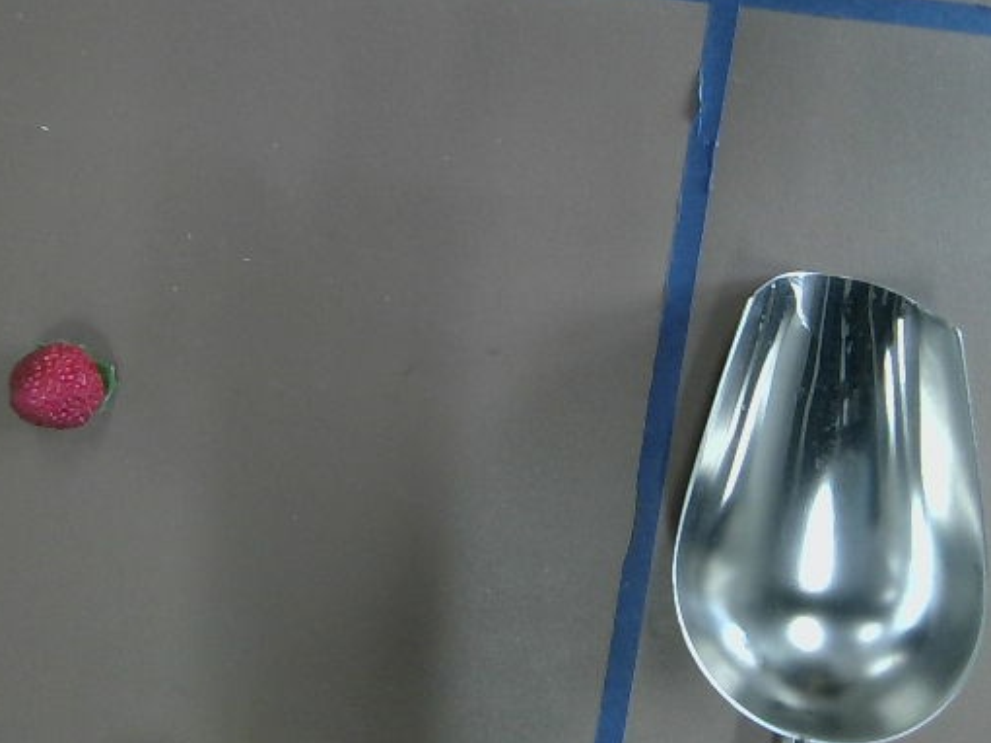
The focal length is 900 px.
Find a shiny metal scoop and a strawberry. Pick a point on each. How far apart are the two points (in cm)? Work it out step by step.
Shiny metal scoop: pixel (830, 563), depth ~ 30.0 cm
Strawberry: pixel (61, 388), depth ~ 31.6 cm
Gap in the image plane ~ 26.9 cm
Depth gap = 31.6 - 30.0 = 1.6 cm
Distance = sqrt(gap in the image plane**2 + depth gap**2) = sqrt(26.9**2 + 1.6**2) = 26.9 cm
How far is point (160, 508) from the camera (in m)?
0.34
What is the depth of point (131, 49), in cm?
33.2
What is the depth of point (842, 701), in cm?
29.2
